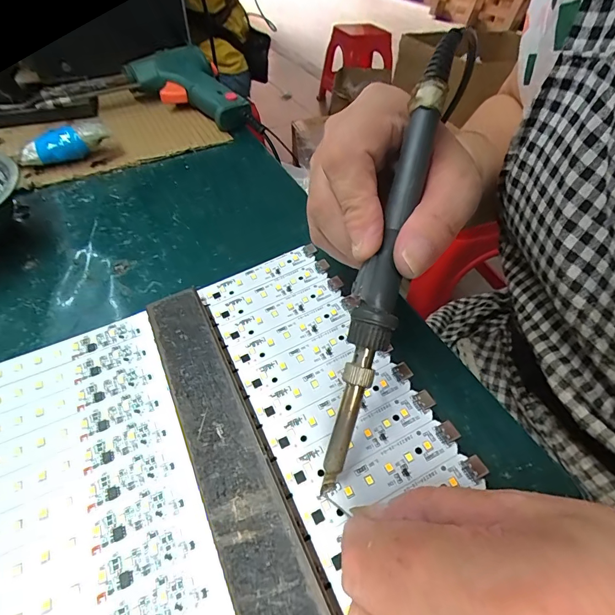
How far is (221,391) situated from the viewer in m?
0.178

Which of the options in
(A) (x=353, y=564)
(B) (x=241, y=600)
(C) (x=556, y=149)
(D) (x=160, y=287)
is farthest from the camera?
(D) (x=160, y=287)

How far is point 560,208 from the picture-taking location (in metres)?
0.190

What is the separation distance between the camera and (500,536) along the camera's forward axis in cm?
8.7

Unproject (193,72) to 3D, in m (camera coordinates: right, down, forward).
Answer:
(-0.121, -0.248, 0.402)

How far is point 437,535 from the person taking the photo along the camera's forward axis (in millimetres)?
91

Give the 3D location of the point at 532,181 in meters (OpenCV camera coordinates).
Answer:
(0.127, -0.071, 0.215)

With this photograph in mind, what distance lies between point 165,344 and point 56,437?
6.6cm

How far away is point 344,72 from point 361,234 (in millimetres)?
2332

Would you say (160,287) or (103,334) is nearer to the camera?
(103,334)

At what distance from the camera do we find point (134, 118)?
39.8 centimetres

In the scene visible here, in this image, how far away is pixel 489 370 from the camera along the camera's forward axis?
11.65 inches

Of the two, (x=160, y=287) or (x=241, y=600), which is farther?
(x=160, y=287)

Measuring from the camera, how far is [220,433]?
16.5 centimetres

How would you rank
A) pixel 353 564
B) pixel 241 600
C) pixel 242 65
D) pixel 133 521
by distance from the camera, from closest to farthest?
pixel 353 564, pixel 241 600, pixel 133 521, pixel 242 65

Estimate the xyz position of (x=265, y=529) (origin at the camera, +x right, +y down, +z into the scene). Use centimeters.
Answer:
(-1.6, 8.2, 14.1)

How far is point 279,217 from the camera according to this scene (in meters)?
0.310

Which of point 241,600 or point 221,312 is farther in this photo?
point 221,312

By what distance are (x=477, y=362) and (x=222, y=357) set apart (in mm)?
216

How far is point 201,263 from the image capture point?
0.883 ft

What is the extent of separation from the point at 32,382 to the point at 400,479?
0.194m

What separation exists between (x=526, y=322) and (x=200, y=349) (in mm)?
203

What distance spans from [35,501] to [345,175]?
19.2 centimetres
